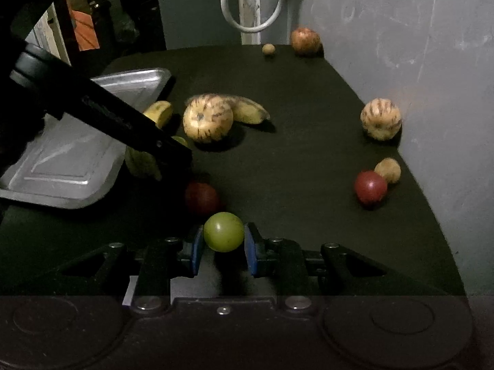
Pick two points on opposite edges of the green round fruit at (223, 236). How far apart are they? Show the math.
Real size ≈ 2.4 cm
Endpoints: (223, 211), (223, 252)
Size in the image = 252 - 211 = 41 px
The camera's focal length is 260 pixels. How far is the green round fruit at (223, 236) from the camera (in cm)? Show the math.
Distance = focal length · real size / size in the image = 260 · 2.4 / 41 = 15.2 cm
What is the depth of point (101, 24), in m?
1.32
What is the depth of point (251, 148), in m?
0.28
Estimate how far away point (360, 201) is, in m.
0.22
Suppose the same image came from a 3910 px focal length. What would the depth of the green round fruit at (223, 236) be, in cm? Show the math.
Distance = focal length · real size / size in the image = 3910 · 2.4 / 41 = 228.9 cm
